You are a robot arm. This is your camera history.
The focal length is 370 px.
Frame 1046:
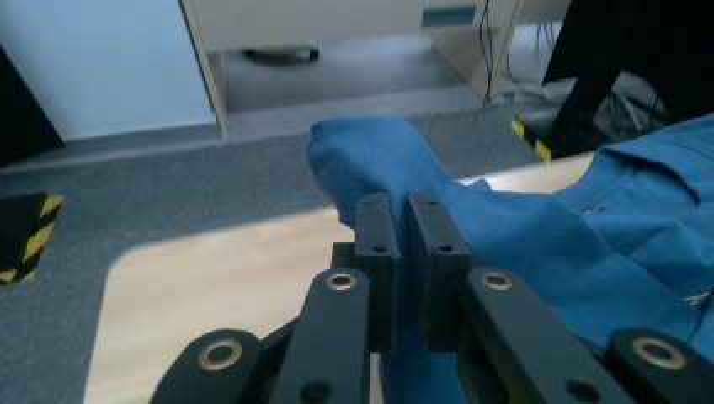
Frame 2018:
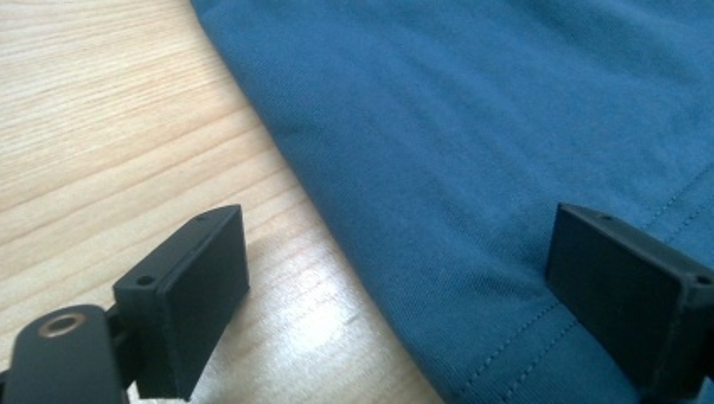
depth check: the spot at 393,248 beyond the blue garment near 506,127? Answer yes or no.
No.
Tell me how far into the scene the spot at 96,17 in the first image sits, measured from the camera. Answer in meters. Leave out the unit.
1.02
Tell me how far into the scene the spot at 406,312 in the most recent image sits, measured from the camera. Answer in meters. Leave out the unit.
0.09
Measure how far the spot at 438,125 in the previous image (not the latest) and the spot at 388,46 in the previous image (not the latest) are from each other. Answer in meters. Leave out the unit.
0.73
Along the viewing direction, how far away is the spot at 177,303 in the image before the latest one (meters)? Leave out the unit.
0.30
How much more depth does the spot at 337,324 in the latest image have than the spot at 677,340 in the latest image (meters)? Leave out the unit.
0.04
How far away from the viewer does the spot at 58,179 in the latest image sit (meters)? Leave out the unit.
0.11
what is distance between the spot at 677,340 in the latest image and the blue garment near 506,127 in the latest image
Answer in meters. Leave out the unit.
0.08
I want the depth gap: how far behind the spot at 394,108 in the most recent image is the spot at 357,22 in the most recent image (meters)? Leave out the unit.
0.03
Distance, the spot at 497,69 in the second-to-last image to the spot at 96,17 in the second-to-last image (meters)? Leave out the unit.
1.43
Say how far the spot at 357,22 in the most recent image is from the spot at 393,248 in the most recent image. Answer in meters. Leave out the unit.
0.10
